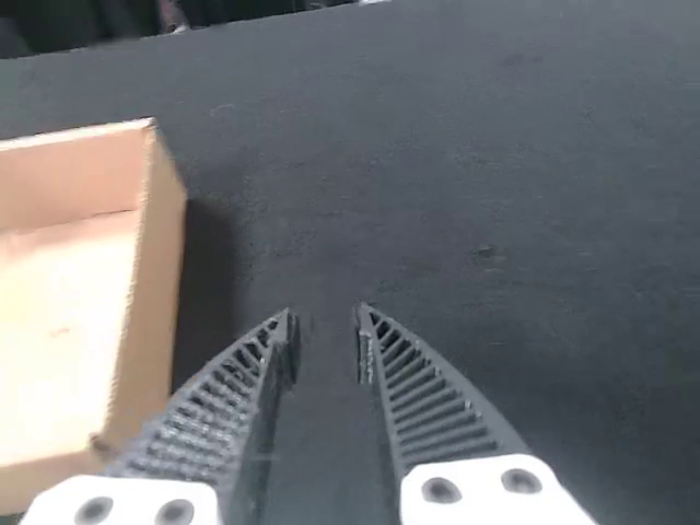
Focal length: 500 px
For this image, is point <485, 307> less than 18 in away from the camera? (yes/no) Yes
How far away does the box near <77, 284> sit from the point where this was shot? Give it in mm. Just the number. 252
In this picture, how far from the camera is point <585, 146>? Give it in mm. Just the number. 275
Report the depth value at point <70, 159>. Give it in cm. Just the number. 25
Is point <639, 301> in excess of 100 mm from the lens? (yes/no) Yes
